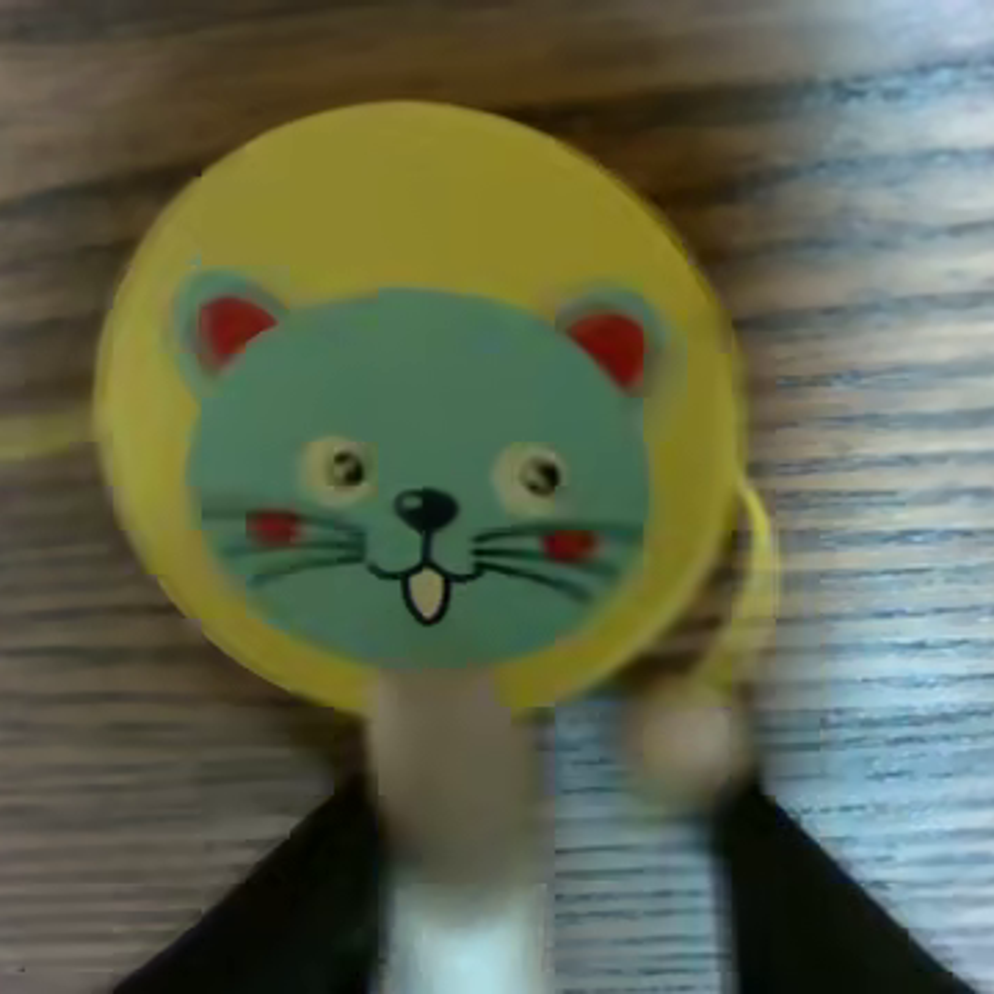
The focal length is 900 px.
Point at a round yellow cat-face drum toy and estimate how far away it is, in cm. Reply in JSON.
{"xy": [418, 415], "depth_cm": 7.0}
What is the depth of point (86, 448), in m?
0.083
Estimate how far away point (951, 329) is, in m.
0.073
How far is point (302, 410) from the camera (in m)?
0.070
